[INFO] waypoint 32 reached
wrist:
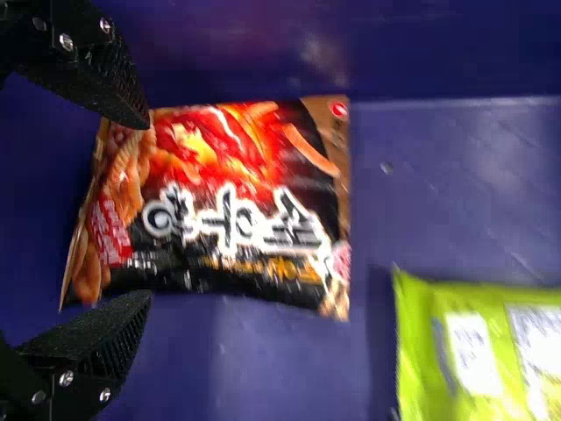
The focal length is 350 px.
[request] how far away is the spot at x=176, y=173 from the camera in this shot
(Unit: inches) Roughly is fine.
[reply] 10 in.
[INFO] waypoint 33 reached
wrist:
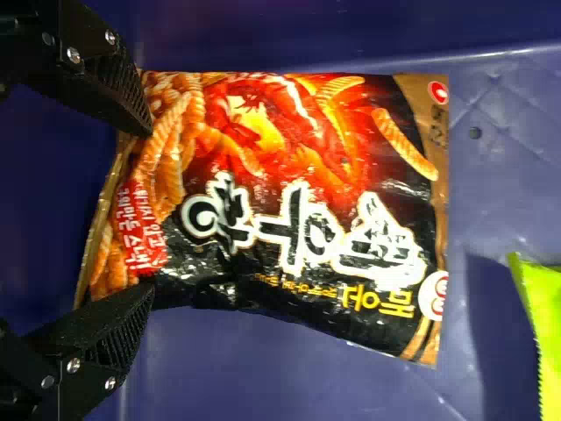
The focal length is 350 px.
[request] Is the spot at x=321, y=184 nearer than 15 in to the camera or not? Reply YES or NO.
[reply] YES.
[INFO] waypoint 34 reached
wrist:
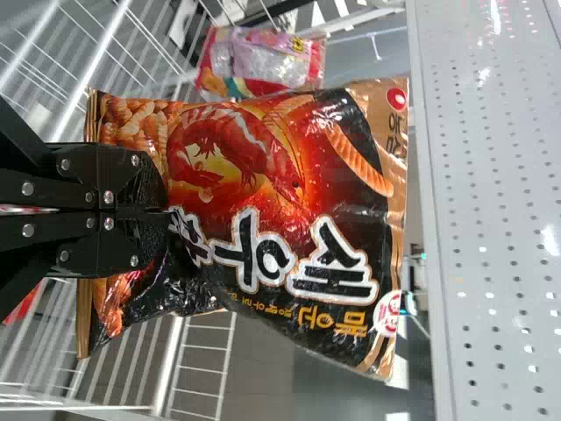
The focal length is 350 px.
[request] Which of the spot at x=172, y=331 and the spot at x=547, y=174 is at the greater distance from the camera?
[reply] The spot at x=172, y=331.
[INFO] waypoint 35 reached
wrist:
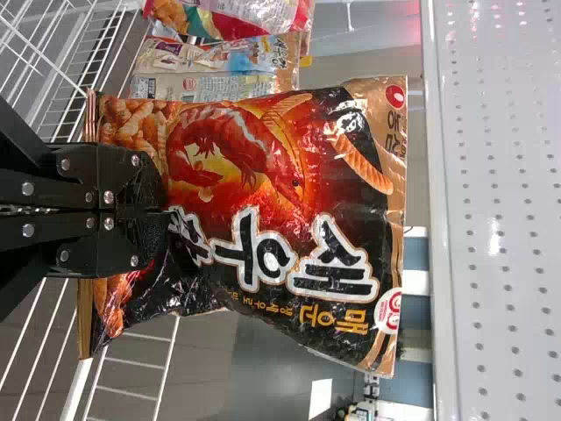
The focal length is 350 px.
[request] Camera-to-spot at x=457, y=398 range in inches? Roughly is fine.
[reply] 10 in.
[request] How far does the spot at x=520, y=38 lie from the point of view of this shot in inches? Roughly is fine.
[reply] 15 in.
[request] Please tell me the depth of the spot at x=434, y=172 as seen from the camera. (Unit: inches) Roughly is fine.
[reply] 13 in.
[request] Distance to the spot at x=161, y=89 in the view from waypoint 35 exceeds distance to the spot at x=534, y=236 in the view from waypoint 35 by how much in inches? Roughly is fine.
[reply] 4 in.
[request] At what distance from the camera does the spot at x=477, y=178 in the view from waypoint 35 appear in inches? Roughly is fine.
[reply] 13 in.
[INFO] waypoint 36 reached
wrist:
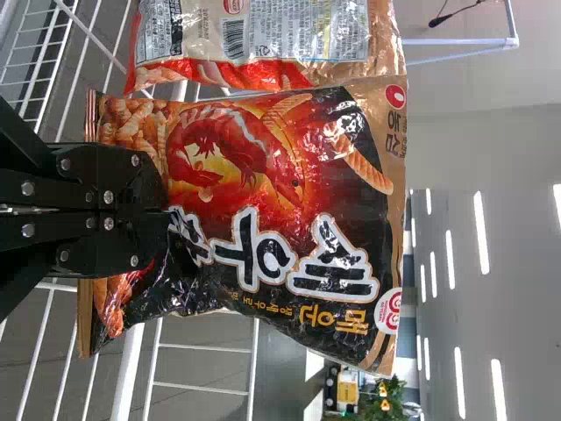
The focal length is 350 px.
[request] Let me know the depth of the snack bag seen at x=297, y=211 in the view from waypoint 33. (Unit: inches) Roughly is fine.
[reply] 7 in.
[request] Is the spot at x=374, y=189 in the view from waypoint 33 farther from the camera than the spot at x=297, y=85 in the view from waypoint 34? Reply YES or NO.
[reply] NO.
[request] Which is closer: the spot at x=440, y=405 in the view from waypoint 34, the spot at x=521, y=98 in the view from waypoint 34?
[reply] The spot at x=440, y=405 in the view from waypoint 34.
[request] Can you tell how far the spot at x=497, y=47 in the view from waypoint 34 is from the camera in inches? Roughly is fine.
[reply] 18 in.
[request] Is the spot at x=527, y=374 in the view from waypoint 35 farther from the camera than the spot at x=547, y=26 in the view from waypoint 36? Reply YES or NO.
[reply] NO.
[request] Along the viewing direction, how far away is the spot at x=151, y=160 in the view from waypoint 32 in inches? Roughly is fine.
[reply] 10 in.
